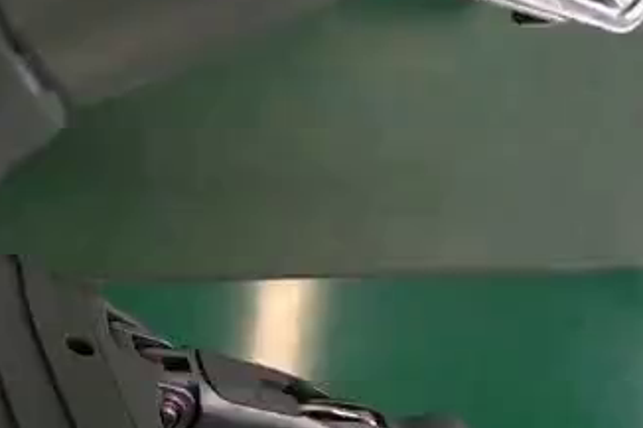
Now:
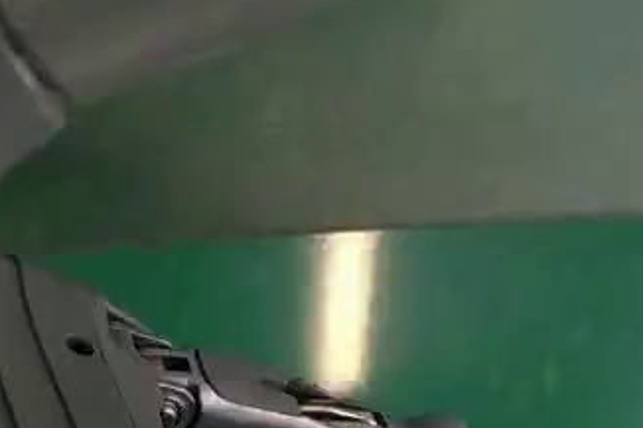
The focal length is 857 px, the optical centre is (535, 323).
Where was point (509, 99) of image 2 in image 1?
[442, 146]
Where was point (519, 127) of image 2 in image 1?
[451, 173]
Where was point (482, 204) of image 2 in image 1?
[410, 245]
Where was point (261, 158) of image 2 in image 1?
[189, 193]
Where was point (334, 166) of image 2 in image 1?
[263, 204]
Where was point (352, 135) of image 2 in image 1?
[282, 174]
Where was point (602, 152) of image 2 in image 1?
[532, 201]
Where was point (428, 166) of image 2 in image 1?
[358, 207]
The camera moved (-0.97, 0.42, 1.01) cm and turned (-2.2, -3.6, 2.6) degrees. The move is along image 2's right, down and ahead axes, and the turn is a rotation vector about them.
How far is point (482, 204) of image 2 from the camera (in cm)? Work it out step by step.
In image 1: (410, 245)
Lens distortion: small
Corrected for the turn = (410, 245) rotated by (2.2, 3.6, -2.6) degrees = (460, 217)
Parallax in x = 460 - 482 = -22 px
Pixels from centre = 460 - 535 = -75 px
Depth = (focal length × move right - pixels from centre × move ahead) / parallax = (857 × (-0.97) - (-75) × 1.01) / (-22) = (-831.29 - (-75.75)) / (-22) = -755.54 / (-22) = 34.3 cm
